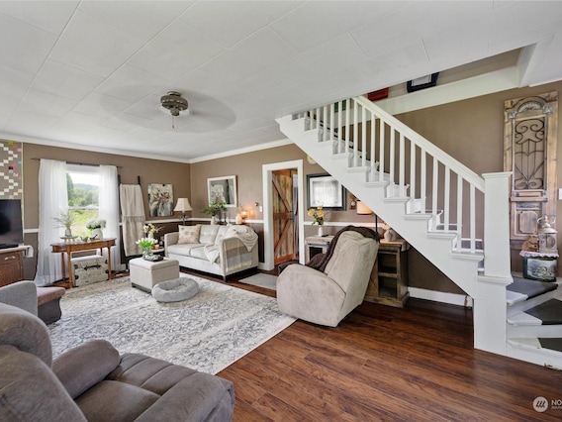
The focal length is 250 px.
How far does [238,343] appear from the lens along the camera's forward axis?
246cm

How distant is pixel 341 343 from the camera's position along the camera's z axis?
241 centimetres

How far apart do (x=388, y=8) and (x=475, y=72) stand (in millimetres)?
2121

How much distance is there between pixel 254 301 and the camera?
3491mm

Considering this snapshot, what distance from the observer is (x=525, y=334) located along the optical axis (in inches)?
83.2

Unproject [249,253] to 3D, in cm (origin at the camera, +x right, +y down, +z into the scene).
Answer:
(-62, 84, 500)

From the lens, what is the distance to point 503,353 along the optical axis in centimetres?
210

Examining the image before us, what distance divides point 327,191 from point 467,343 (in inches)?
109

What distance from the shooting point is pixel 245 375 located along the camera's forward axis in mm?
2014

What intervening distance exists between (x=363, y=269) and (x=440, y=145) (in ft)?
6.63

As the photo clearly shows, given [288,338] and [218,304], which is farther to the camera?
[218,304]

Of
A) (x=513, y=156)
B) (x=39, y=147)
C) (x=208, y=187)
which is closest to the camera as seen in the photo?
(x=513, y=156)

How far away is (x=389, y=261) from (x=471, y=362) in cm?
151

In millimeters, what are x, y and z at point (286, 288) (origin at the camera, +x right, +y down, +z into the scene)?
(67, 905, 2896)

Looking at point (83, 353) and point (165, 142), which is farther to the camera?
point (165, 142)

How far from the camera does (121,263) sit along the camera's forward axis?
5531mm

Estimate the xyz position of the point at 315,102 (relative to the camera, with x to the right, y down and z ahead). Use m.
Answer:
(0.44, -1.37, 3.14)

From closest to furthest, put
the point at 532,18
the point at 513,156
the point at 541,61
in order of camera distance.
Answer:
1. the point at 532,18
2. the point at 541,61
3. the point at 513,156

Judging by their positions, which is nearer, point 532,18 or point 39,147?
point 532,18

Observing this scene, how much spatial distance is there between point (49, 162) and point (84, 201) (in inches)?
34.1

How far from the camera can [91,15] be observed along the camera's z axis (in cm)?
169

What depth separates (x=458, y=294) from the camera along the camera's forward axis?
10.3 ft

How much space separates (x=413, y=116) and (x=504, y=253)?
2.14 metres
